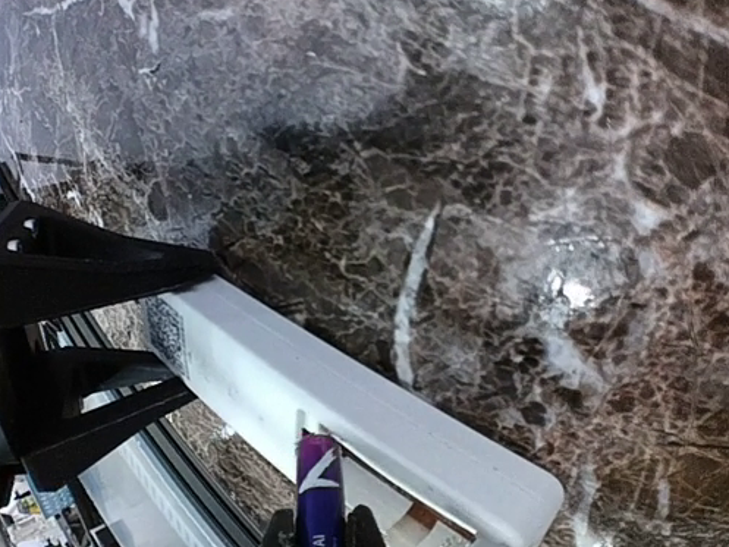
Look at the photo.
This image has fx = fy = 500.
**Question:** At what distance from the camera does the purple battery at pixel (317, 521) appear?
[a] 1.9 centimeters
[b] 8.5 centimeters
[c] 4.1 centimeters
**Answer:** [b]

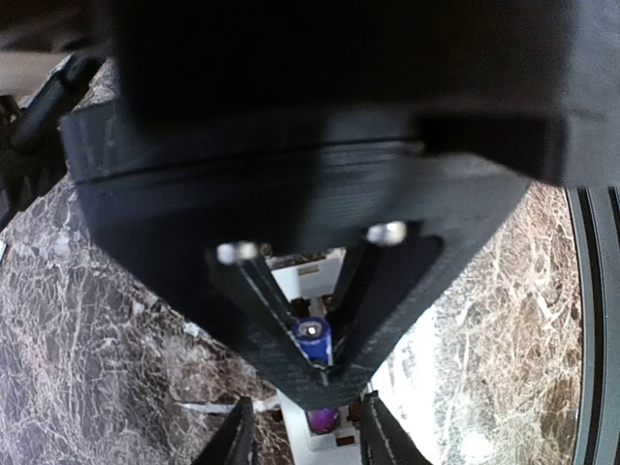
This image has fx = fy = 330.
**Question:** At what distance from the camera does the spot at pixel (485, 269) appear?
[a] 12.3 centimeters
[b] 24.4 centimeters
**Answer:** [a]

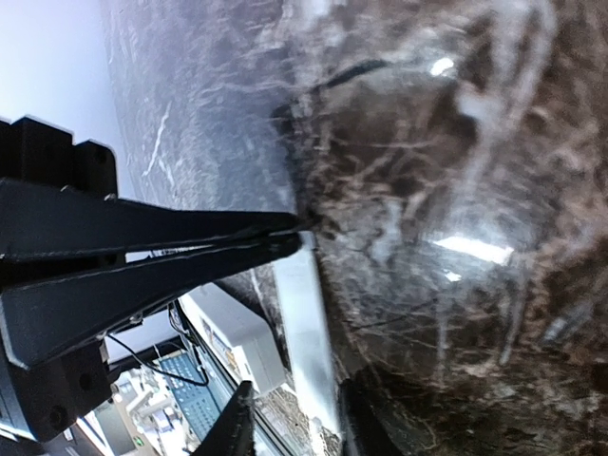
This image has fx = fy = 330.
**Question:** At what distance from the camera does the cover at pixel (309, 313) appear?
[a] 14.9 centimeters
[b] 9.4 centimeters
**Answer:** [b]

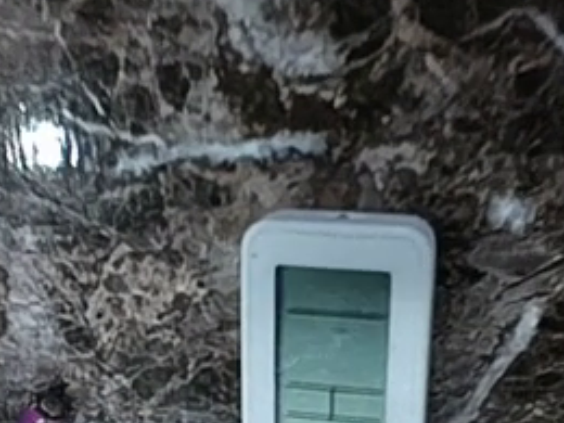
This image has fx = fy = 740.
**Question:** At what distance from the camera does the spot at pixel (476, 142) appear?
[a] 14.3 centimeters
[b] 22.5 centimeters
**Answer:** [a]

